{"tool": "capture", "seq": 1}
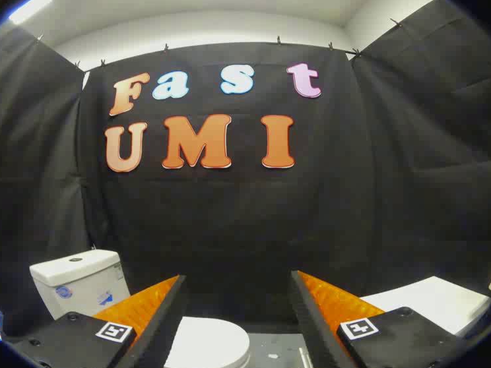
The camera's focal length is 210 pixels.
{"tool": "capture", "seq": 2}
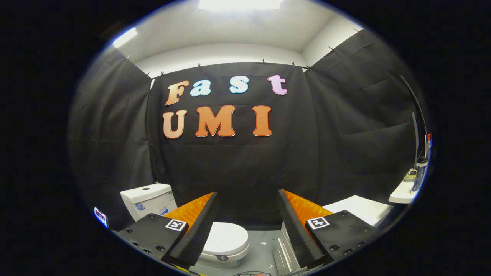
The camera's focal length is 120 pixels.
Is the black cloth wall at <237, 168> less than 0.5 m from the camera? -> no
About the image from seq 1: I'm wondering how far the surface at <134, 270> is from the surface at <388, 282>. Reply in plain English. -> Close to 1.79 m.
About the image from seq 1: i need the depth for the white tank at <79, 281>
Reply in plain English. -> It's 0.46 m away.
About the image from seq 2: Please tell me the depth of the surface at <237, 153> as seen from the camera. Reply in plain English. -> 1.22 m or so.
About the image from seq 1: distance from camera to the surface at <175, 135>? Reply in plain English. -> About 1.27 m from the camera.
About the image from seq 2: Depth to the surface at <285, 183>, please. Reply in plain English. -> Close to 1.17 m.
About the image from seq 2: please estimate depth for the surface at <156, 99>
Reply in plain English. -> Estimated at 1.31 m.
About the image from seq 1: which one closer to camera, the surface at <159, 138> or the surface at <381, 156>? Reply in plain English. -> The surface at <381, 156> is nearer the lens.
